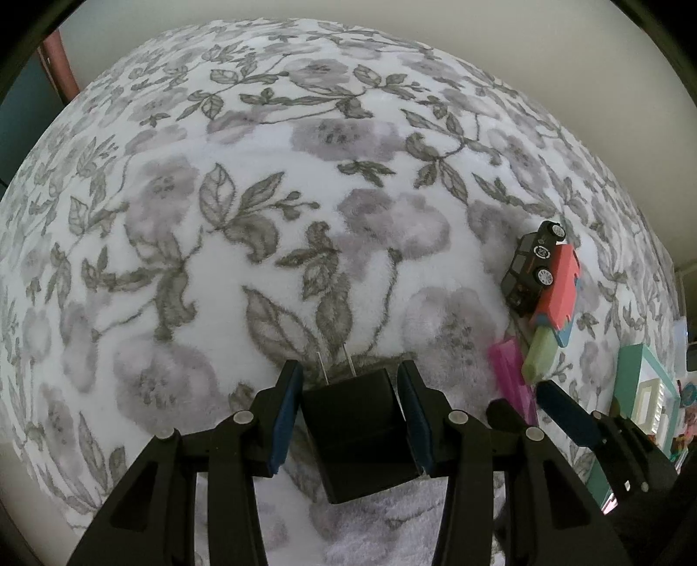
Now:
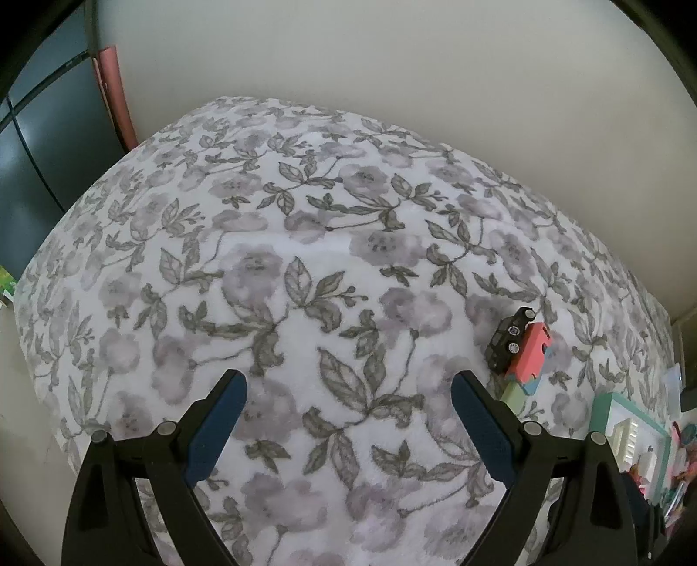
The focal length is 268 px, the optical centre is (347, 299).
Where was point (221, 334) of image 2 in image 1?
[122, 286]
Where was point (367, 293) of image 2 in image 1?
[317, 198]
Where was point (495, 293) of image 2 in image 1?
[505, 202]
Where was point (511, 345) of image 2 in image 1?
[541, 273]
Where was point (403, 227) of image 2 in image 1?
[370, 116]
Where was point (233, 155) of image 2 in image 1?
[161, 76]
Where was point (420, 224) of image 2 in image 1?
[394, 113]
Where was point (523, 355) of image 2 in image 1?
[555, 289]
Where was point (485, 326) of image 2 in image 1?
[496, 246]
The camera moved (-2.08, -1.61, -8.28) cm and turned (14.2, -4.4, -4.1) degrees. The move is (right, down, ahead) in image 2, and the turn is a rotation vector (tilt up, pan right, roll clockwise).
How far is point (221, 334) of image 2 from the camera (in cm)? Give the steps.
In image 1: (122, 286)
Lens distortion: too large to triangulate
Depth ≈ 21.5 cm
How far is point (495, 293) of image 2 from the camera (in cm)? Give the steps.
In image 1: (505, 202)
Lens distortion: too large to triangulate
Depth ≈ 25.4 cm
